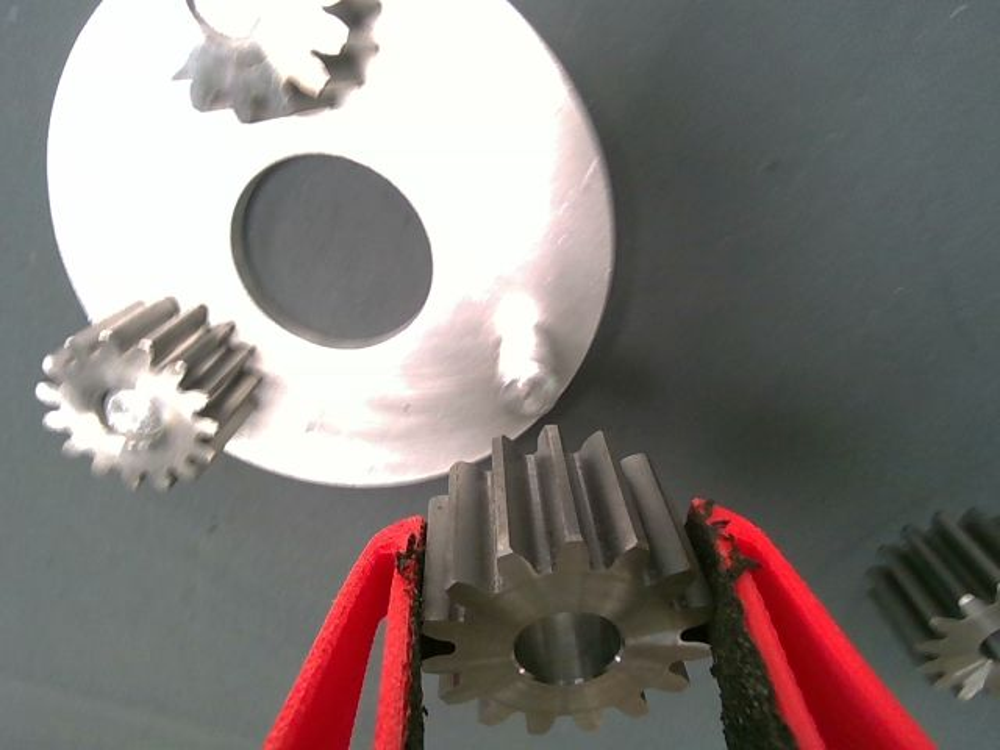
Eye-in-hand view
Cropping in from just one edge, from which edge, top or bottom, would the smaller gear at (150,389) survive longer than the larger gear at (564,586)?
bottom
In the camera's image, would moving the smaller gear at (150,389) straight to the left head it toward the larger gear at (564,586)?
no
To push the larger gear at (564,586) away from the smaller gear at (150,389), should I put my hand on the left or right side of the larger gear at (564,586), as seen from the camera?
left
Sorting objects by depth in ascending order, with depth measured from the camera, which comes last, the smaller gear at (150,389) or the larger gear at (564,586)?
the smaller gear
